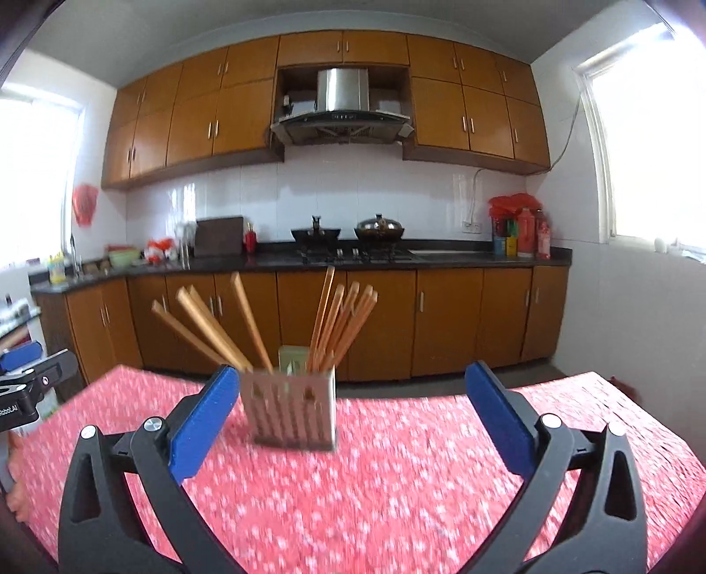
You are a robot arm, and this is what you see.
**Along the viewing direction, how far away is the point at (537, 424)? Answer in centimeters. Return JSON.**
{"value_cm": 6}

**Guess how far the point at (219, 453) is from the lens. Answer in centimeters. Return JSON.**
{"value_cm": 32}

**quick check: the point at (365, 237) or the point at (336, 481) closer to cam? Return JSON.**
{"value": "point at (336, 481)"}

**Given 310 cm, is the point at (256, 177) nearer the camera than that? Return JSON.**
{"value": true}

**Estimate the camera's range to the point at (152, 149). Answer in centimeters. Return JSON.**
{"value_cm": 142}

